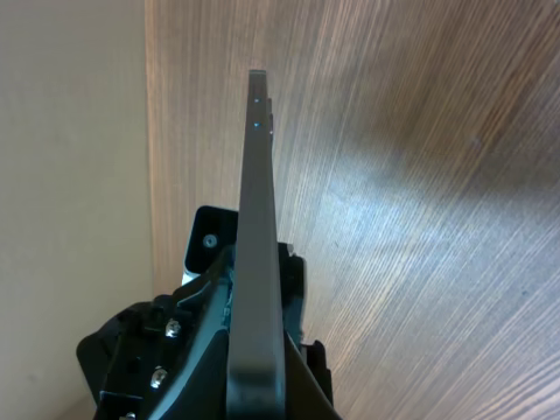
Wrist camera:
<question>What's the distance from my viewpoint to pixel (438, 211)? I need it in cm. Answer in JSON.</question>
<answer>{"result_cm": 32}</answer>
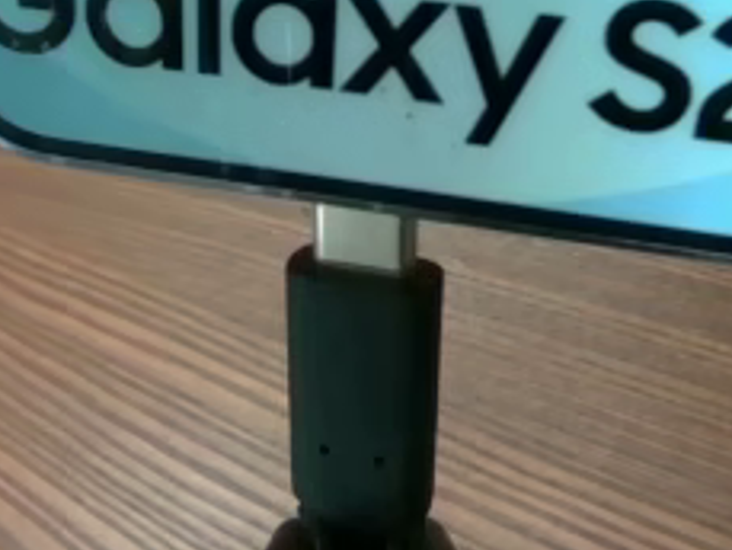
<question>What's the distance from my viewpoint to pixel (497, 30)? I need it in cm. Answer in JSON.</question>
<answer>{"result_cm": 6}</answer>
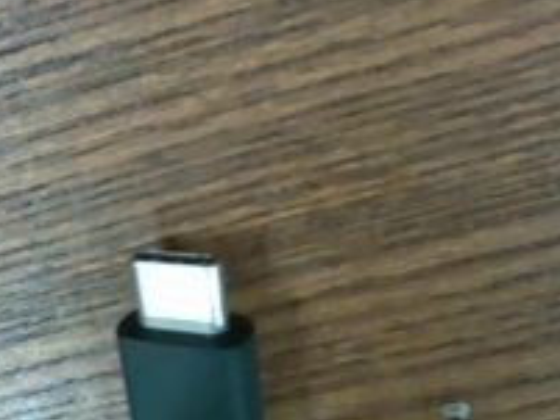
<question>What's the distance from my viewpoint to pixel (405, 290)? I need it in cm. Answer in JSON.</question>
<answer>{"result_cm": 8}</answer>
